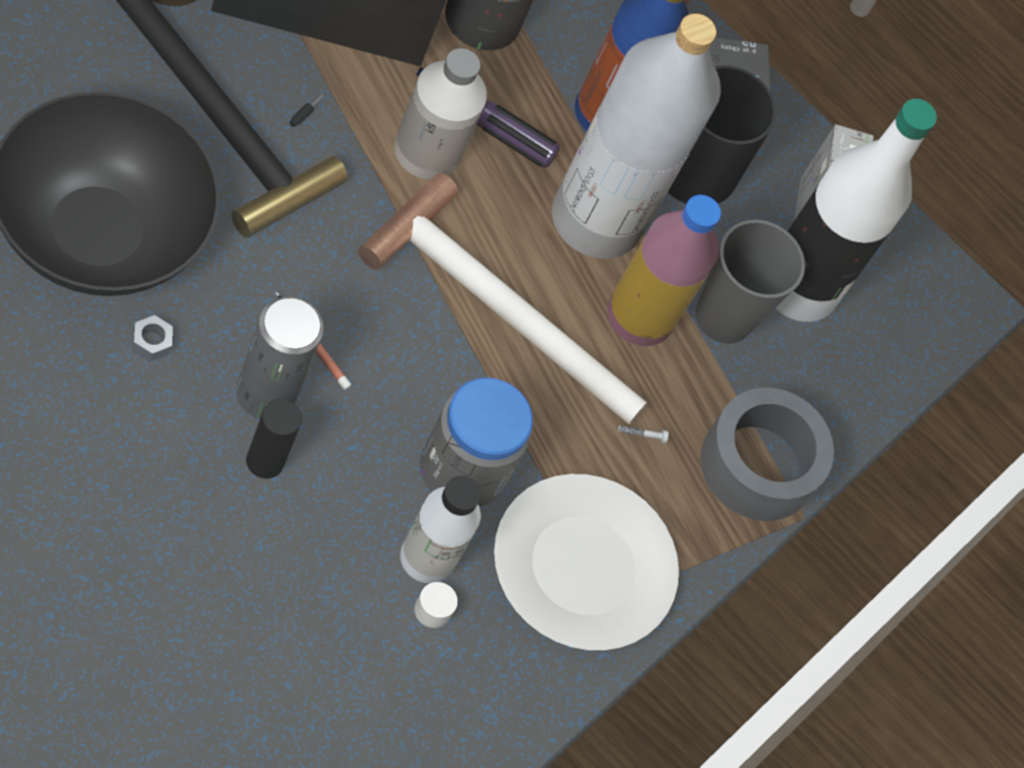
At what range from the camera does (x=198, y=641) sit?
2.252 m

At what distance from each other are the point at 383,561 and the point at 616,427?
0.255 m

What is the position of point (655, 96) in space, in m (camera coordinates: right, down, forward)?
(0.120, -0.240, 2.297)

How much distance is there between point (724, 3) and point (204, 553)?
167.4cm

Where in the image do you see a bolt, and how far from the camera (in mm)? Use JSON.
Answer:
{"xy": [645, 433], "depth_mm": 2430}

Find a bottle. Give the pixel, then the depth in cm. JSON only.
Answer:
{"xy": [441, 115], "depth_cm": 241.3}

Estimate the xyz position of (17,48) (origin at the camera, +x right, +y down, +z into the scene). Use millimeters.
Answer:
(-443, -300, 2463)

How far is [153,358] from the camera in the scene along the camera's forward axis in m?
2.351

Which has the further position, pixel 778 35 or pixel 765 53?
pixel 778 35

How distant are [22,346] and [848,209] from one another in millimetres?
716

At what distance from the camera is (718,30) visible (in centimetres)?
266.1

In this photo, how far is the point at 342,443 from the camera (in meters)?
2.364

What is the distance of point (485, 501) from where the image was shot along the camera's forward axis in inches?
92.71

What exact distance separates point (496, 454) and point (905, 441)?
1.317 metres

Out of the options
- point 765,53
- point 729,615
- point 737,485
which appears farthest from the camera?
point 729,615

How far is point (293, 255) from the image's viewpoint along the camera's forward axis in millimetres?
2436

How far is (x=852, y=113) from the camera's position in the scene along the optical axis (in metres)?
3.697

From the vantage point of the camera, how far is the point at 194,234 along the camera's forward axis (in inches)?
93.70

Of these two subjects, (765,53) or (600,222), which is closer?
(600,222)
